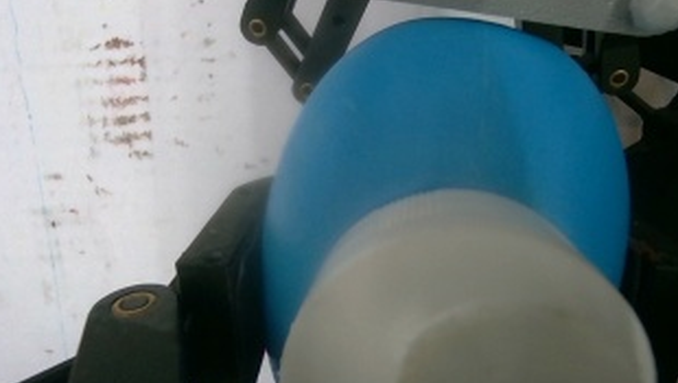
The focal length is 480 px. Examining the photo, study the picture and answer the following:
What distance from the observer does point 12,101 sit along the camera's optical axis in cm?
30.2

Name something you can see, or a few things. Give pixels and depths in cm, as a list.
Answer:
- white cap (473, 320): 5.1 cm

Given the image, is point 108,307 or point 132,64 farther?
point 132,64

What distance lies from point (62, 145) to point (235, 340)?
28.3 cm

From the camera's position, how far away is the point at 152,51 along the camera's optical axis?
0.959ft

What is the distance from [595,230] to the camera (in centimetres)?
7.6

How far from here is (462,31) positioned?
80 millimetres

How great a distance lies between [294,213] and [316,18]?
22.6 cm

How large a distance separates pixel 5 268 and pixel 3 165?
2.74 inches

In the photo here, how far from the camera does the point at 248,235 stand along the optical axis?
0.284 ft

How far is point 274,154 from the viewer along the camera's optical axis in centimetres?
30.3

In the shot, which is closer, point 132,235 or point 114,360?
point 114,360

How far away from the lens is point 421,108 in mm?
76

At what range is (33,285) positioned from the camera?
0.329 m

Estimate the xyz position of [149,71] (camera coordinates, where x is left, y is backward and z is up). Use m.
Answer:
(0.115, -0.295, 0.074)

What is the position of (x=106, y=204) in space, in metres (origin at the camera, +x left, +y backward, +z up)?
(0.149, -0.315, -0.008)
